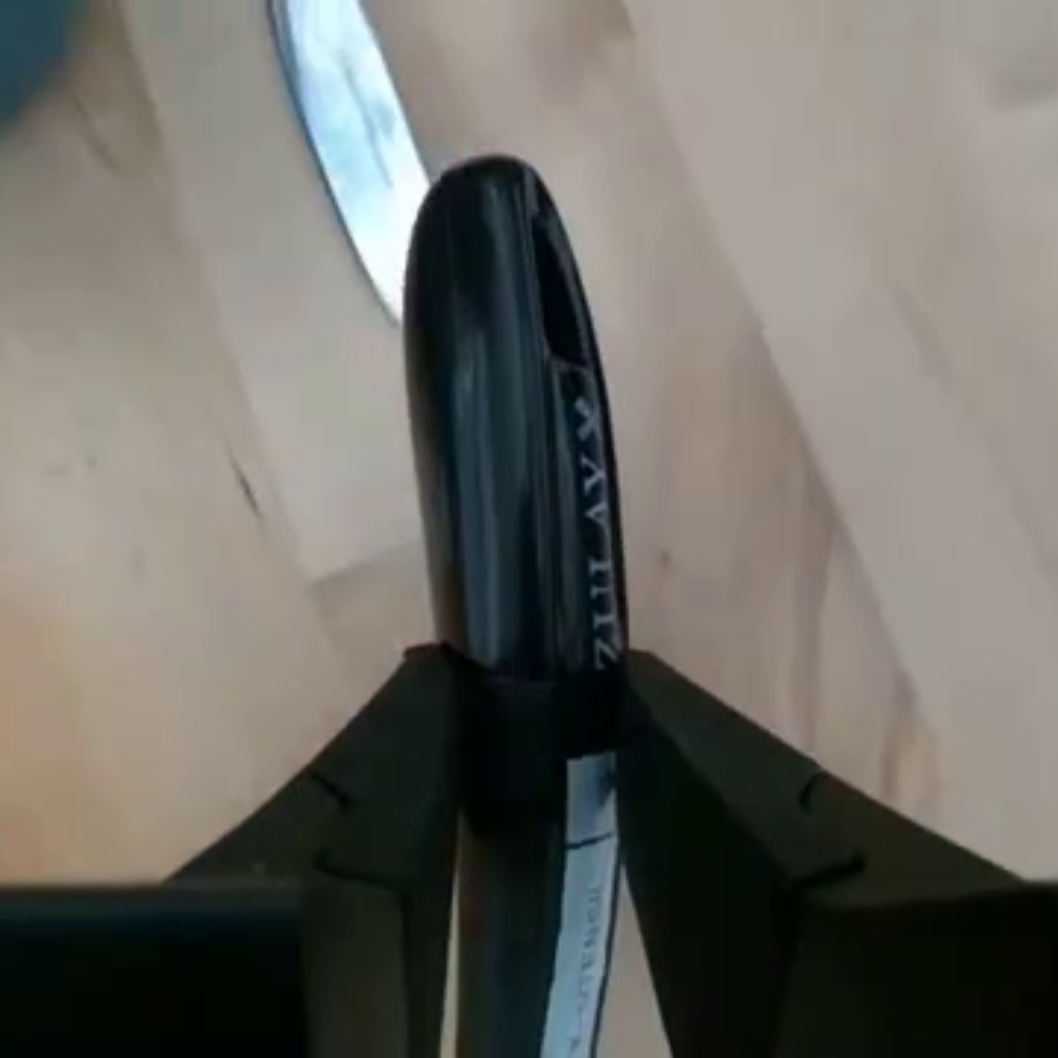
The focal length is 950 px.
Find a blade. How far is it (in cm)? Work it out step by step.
Position in the image: (339, 83)
Endpoints: (321, 167), (409, 134)
Size in pixels = √((409 - 321)² + (167 - 134)²) = 94 px
Actual size ≈ 1.8 cm
Distance from the camera = focal length · actual size / size in pixels = 950 · 1.8 / 94 = 18.2 cm
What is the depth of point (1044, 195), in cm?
16.4
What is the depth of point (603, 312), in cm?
17.1
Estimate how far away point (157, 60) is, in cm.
18.4
